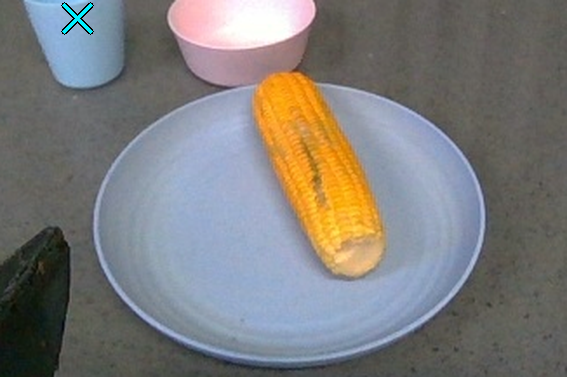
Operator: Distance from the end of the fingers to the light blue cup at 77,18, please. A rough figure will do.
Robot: 441 millimetres
